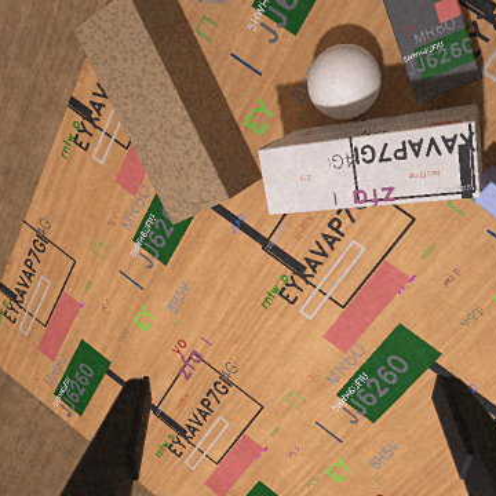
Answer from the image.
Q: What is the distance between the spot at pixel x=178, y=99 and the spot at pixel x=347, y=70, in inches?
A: 5 inches
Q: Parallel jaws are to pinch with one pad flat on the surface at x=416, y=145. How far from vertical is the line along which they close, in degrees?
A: 0 degrees
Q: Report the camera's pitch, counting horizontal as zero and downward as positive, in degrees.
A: 61 degrees
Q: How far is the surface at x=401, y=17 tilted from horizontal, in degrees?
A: 0 degrees
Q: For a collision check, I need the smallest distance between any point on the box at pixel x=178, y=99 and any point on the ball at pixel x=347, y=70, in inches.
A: 3 inches
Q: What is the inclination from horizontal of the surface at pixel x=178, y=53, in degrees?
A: 90 degrees
